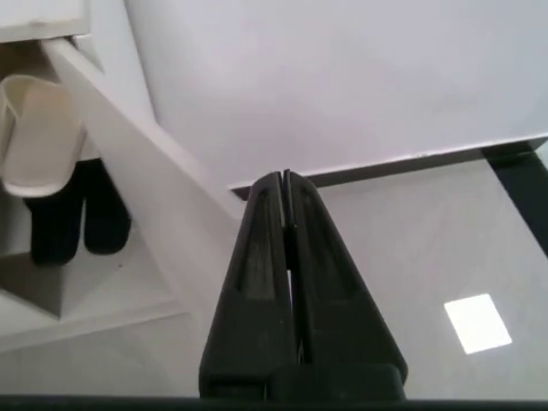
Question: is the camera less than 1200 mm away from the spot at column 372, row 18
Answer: yes

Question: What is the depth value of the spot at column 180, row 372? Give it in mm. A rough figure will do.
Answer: about 927 mm

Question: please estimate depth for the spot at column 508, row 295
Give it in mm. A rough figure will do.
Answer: about 1075 mm

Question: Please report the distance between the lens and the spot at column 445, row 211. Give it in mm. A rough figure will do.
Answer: about 1192 mm

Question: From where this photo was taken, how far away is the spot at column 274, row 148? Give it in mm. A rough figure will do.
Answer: about 834 mm

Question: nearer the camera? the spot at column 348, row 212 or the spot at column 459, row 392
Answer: the spot at column 459, row 392

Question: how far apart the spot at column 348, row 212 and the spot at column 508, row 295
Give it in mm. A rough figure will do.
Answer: about 496 mm

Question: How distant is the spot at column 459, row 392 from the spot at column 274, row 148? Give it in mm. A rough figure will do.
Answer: about 754 mm

